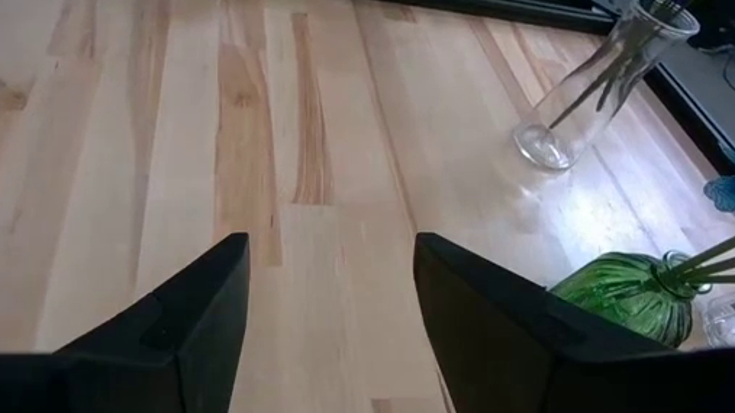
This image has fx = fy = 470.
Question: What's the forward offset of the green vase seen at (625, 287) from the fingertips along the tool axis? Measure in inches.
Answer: about 5.5 inches

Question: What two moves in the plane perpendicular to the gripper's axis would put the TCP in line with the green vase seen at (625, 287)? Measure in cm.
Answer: 18.3 centimeters to the right, 10.3 centimeters down

